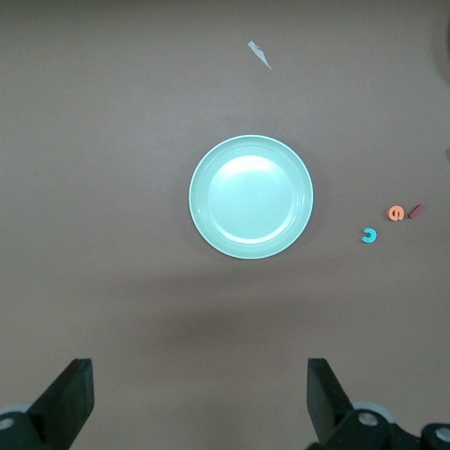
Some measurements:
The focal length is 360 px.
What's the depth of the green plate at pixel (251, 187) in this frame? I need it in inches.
23.3 in or so.

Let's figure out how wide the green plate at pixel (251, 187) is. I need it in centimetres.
Somewhere near 19.7 cm.

